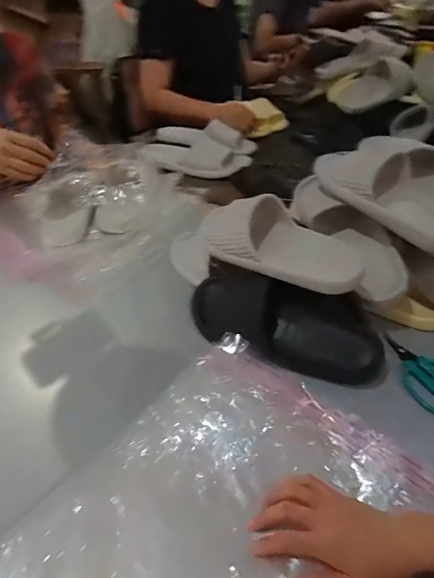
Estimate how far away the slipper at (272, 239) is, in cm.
54.7
